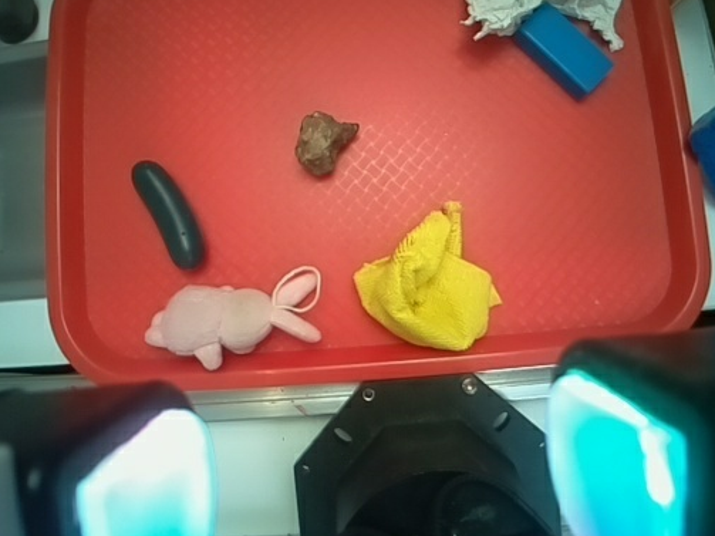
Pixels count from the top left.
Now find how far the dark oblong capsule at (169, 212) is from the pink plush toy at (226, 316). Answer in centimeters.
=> Estimated: 8 centimeters.
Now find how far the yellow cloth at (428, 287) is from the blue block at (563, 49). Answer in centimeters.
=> Estimated: 19 centimeters.
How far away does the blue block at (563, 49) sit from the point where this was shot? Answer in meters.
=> That's 0.31 meters.
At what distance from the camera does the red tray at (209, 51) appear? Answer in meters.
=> It's about 0.32 meters away.
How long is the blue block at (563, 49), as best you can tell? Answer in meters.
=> I'd guess 0.07 meters.
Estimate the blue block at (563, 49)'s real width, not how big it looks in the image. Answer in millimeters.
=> Something like 36 millimeters.
